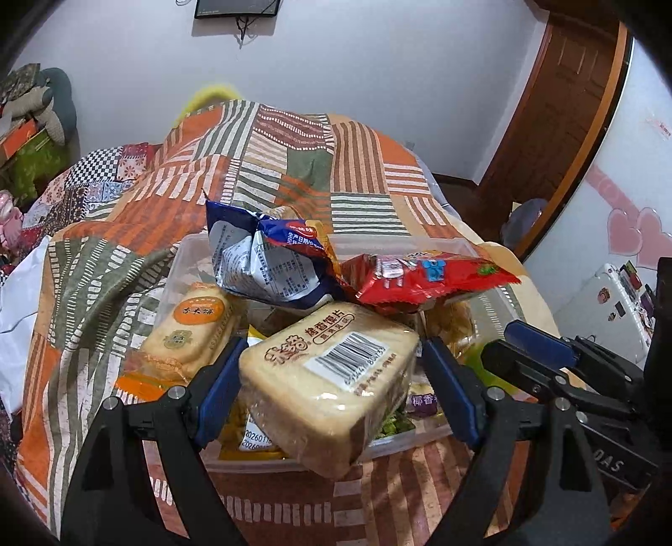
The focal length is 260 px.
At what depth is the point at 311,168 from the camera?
0.481 meters

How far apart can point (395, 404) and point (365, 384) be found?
0.114 feet

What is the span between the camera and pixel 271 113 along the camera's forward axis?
20.22 inches

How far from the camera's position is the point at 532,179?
1422 mm

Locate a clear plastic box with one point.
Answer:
(399, 242)

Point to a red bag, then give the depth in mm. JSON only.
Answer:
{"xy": [429, 277], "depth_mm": 111}

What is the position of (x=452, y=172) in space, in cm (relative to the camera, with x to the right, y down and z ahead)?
(98.6, -84.1, 192.3)

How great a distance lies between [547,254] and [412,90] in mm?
1228

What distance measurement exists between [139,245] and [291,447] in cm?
22.8

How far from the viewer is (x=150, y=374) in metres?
0.087

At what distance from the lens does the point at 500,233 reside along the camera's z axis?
5.159 ft

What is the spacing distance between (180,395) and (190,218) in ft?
1.020

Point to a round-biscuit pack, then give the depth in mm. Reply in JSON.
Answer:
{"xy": [193, 328], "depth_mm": 111}

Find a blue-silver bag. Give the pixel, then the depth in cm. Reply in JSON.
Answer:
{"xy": [265, 265], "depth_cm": 12.0}

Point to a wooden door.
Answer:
[563, 105]

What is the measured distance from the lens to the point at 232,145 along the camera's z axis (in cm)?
39.3

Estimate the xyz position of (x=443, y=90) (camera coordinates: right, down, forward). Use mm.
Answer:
(707, -1199, 1290)

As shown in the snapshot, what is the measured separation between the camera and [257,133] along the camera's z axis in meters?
0.440

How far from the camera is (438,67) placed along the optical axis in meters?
1.146

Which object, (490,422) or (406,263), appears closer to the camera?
(490,422)

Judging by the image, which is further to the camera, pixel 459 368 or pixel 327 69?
pixel 327 69

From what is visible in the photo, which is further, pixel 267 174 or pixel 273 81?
pixel 273 81

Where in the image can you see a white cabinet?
(609, 303)
